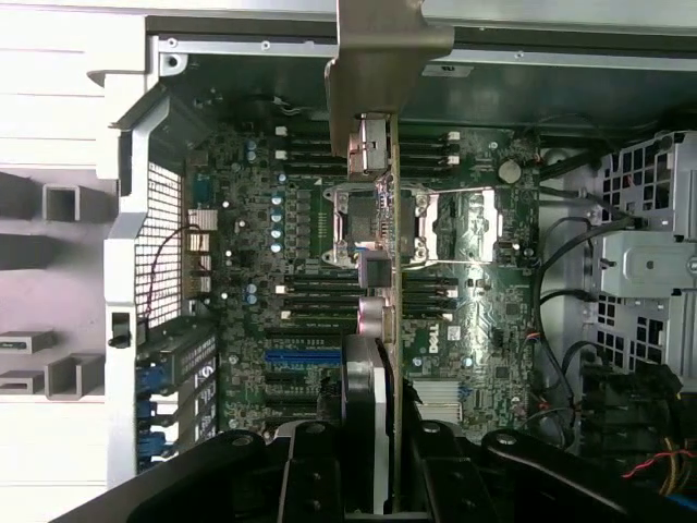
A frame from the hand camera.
Which sits closer to the camera, the point at column 115, row 245 or the point at column 608, row 88, in this frame? Answer: The point at column 115, row 245
Tell me the distance from the viewpoint to the point at column 334, row 343. Answer in cm. Round it. Answer: About 38cm
Can you tell me which is farther away, the point at column 585, row 425 or the point at column 267, row 68? Answer: The point at column 585, row 425
